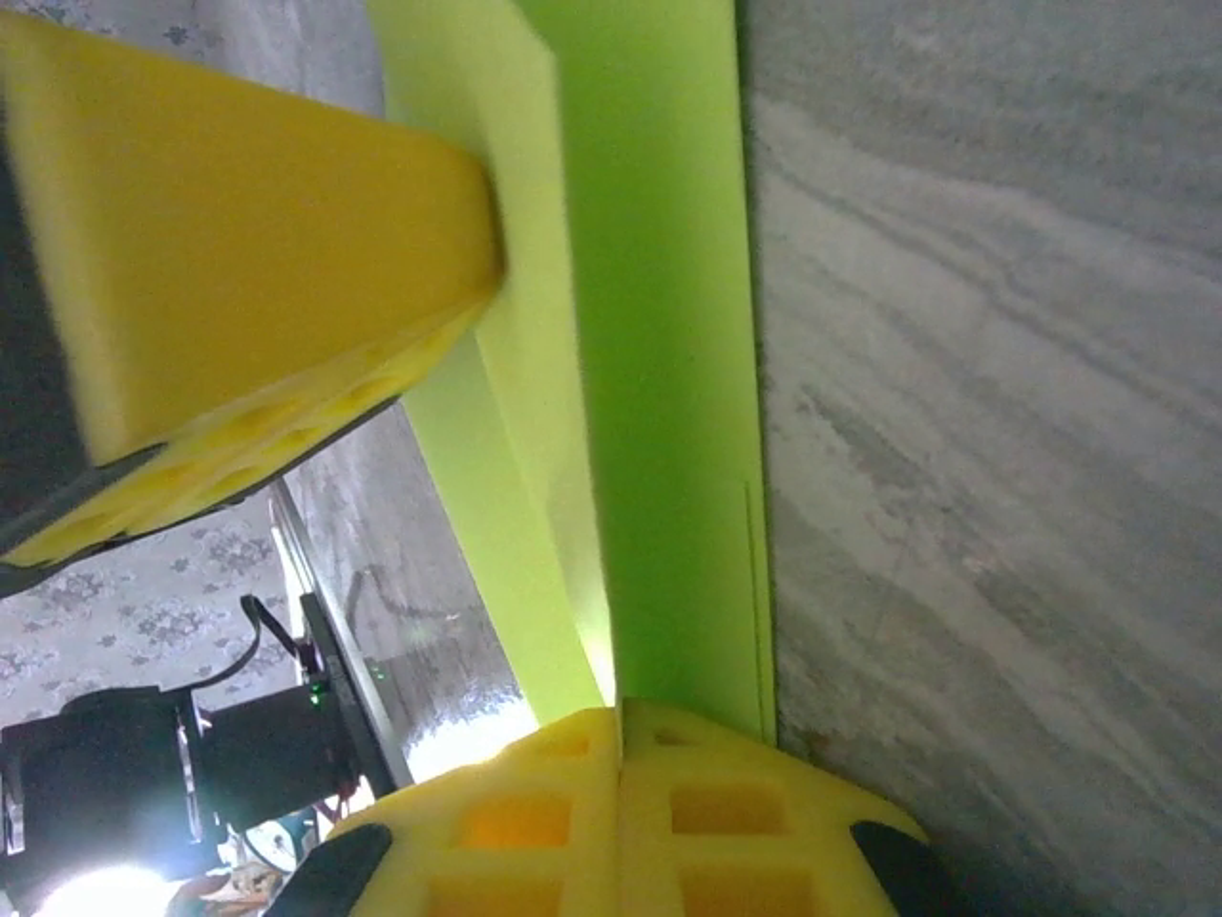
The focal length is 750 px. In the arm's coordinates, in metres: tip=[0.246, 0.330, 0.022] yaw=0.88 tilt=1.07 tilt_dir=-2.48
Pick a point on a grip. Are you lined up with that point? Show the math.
Grip: pixel (650, 381)
Spot straight below the gripper: (681, 719)
Gap right in the image: about 0.007 m (measured in the arm's xy plane; from this camera angle, the point appears left of the landing spot)
Gap up in the image: about 0.047 m
Image right, in the arm's axes = (cos(yaw), sin(yaw)) = (cos(0.88), sin(0.88)) = (0.637, 0.771)
Image up, in the arm's axes = (-sin(yaw), cos(yaw)) = (-0.771, 0.637)
Move = gap right * image right + gap up * image up = 0.007 * (0.637, 0.771) + 0.047 * (-0.771, 0.637) = (-0.032, 0.035) m
Goal = tip + move = (0.246, 0.330) + (-0.032, 0.035) = (0.214, 0.365) m
Distance to move = sqrt((-0.032)^2 + 0.035^2) = 0.047 m
Lined up (within 0.02 m)? 0.047 >= 0.02, so no
